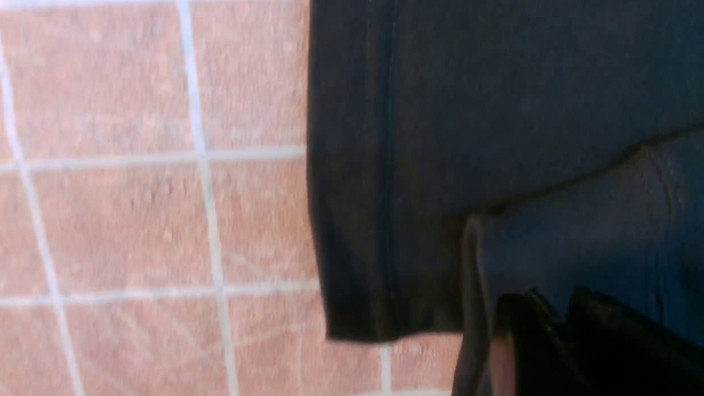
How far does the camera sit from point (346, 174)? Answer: about 5.6 inches
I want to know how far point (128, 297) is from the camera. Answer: about 6.0 inches
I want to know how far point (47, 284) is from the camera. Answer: about 5.9 inches
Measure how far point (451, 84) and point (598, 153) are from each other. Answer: about 1.9 inches
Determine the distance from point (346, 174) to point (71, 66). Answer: about 3.1 inches
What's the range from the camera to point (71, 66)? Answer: about 5.4 inches
